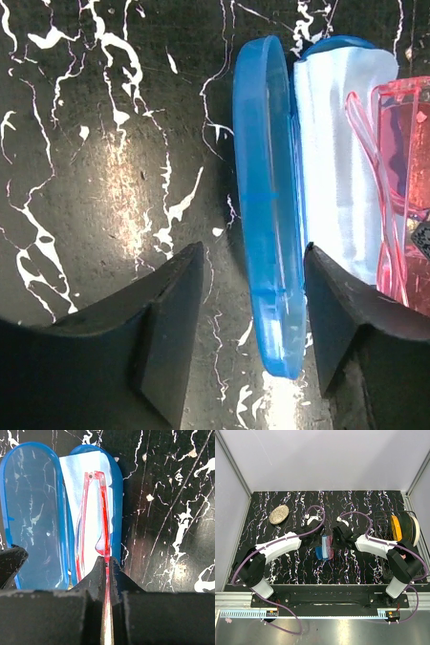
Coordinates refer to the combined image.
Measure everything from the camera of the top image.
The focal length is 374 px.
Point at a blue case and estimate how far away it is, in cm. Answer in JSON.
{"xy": [270, 210], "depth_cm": 14.3}
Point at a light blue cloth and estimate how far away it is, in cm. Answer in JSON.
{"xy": [342, 162], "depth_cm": 18.5}
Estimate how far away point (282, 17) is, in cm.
19.3
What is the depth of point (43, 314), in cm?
22.2
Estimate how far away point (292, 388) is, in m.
0.26
